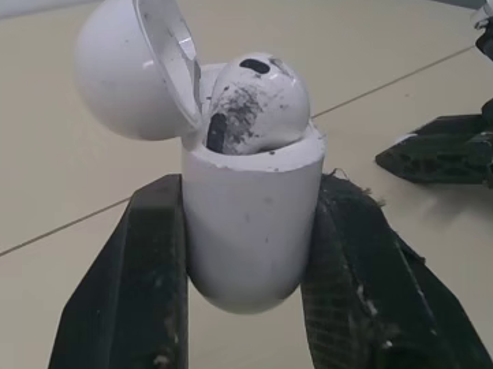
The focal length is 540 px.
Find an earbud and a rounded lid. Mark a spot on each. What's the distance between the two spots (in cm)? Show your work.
Earbud: at (258, 108), depth ≈ 7.1 cm
Rounded lid: at (137, 67), depth ≈ 6.8 cm
Difference across the image ≈ 1.6 cm
Depth difference = 7.1 − 6.8 = 0.3 cm
Straight-line distance = √(difference across the image² + depth difference²) = √(1.6² + 0.3²) = 1.6 cm
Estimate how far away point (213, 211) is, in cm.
7.4
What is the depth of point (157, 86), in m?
0.07
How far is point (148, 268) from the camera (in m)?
0.07
